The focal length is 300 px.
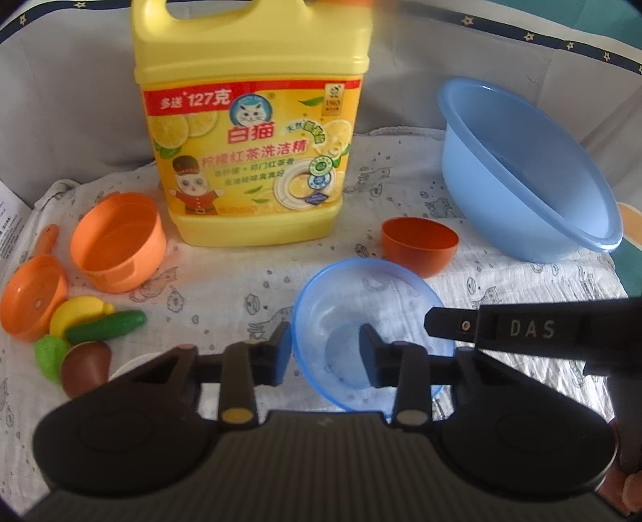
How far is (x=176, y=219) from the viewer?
0.22 meters

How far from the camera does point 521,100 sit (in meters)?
0.31

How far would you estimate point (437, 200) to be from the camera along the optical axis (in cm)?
31.5

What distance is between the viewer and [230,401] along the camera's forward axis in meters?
0.07

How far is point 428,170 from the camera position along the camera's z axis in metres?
0.33

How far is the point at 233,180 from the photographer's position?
19.6 centimetres

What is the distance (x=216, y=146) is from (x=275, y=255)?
0.11 m

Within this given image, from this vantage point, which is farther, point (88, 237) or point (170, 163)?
point (88, 237)

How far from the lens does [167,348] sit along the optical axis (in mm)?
190

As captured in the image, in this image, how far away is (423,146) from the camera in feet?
1.09

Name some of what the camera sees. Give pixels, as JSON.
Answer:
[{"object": "clear blue bowl", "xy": [371, 319]}]

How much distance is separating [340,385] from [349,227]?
145 mm

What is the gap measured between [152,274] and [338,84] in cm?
20.1

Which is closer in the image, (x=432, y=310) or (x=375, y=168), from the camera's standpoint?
(x=432, y=310)

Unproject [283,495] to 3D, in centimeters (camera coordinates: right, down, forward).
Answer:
(-0.7, 4.1, 3.9)

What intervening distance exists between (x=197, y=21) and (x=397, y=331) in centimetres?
25.2

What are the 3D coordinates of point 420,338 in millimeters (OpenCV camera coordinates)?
(74, 62, 214)

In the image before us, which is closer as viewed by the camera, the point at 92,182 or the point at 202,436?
the point at 202,436
